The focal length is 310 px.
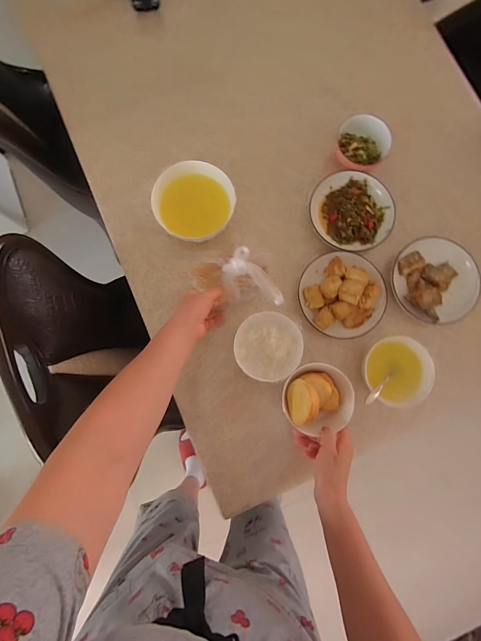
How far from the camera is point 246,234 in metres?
0.66

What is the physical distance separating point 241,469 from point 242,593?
0.20m

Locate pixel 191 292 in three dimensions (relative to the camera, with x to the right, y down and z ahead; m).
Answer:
(-0.086, -0.050, 0.542)

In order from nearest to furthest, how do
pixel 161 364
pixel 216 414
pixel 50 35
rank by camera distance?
pixel 161 364 → pixel 216 414 → pixel 50 35

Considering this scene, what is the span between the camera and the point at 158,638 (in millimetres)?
253

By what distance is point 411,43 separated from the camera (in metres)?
0.71

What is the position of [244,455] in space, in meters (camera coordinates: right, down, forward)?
(0.009, 0.264, 0.601)

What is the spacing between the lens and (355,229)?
2.089 ft

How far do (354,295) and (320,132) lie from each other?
0.40m

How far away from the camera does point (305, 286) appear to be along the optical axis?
2.030ft

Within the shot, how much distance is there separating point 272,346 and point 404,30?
2.619 feet

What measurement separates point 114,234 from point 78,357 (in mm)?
260

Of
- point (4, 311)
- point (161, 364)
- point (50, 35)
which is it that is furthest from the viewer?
point (50, 35)

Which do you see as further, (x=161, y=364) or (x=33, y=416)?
(x=33, y=416)

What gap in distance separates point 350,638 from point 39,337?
0.60 metres

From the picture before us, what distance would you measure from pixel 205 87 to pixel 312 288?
1.715 feet

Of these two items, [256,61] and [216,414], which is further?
[256,61]

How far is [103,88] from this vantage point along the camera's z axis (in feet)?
2.24

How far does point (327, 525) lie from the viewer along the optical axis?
446mm

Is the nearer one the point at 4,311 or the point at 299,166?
the point at 4,311

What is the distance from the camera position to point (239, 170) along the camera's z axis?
67.9cm

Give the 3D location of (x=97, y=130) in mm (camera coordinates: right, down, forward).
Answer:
(-312, -415, 675)

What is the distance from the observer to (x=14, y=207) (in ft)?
4.48
